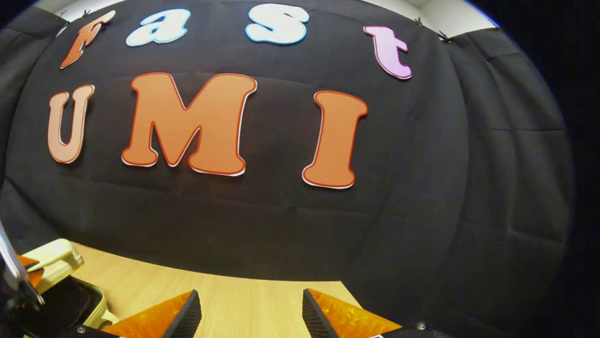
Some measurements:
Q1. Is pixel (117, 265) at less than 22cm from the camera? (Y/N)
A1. N

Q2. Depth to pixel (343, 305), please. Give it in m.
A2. That's 0.109m.

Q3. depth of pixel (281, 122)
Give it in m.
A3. About 0.560m from the camera.

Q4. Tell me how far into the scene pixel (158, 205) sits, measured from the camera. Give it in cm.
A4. That's 51.0cm.

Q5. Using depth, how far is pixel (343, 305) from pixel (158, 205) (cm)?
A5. Around 58.6cm.

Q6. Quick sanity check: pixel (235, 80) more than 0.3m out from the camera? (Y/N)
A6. Y

